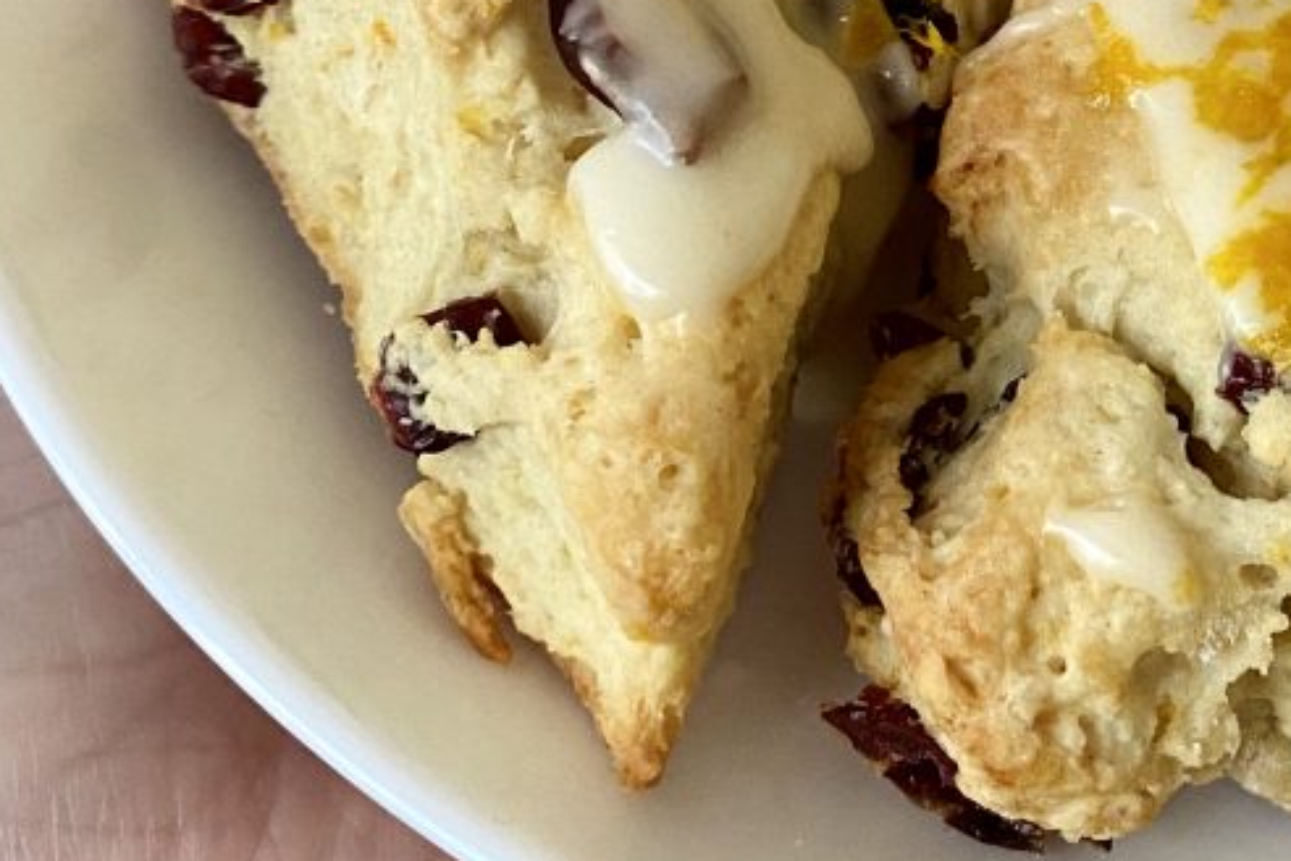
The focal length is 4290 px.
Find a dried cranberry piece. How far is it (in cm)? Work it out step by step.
Pixel: (924, 767)
Opposite edges: (827, 704), (1040, 849)
Size in pixels = √((1040 − 827)² + (849 − 704)²) = 258 px
Actual size ≈ 1.9 cm
Distance from the camera = focal length × actual size ÷ size in pixels = 4290 × 1.9 ÷ 258 = 31.6 cm
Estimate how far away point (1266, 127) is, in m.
0.322
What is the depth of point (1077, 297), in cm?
32.4
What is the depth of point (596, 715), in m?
0.314
